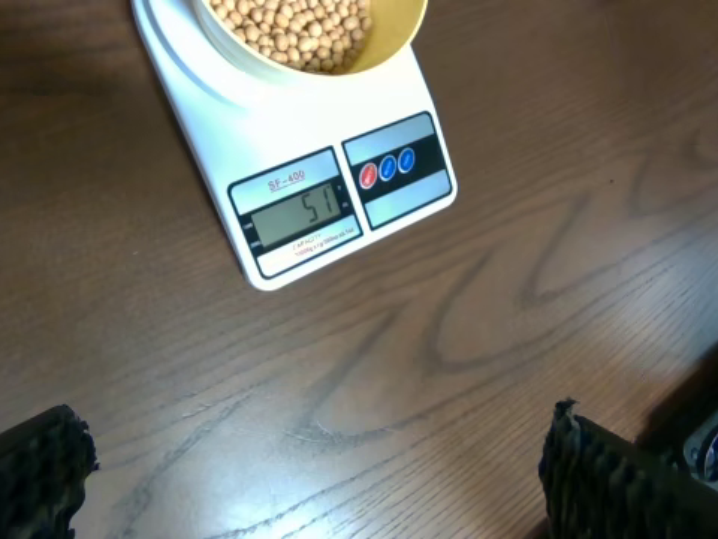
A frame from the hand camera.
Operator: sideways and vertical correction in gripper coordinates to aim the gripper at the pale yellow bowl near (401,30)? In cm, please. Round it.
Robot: 4cm right, 7cm up.
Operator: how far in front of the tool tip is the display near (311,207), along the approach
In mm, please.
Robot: 193mm.
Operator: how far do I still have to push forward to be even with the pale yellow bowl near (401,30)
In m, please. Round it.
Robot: 0.20m.
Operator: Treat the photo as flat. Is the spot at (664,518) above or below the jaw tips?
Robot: Below.
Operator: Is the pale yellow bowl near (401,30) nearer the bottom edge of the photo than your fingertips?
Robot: No.
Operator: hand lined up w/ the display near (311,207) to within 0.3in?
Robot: No.
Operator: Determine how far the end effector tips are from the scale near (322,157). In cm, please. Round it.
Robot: 20cm.
